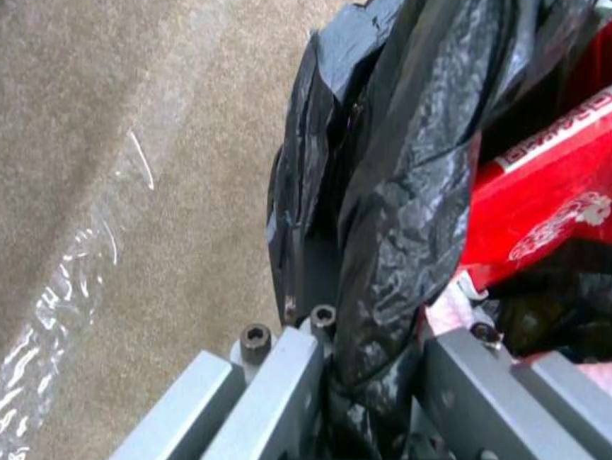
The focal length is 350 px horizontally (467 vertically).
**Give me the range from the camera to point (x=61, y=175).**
About 37.4 centimetres.

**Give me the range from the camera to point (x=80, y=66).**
About 40.1 centimetres.

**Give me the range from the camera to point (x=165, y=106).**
About 43.1 centimetres.

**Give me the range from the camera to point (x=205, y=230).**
About 42.2 centimetres.

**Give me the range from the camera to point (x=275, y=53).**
About 50.5 centimetres.

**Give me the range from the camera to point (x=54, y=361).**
About 34.6 centimetres.

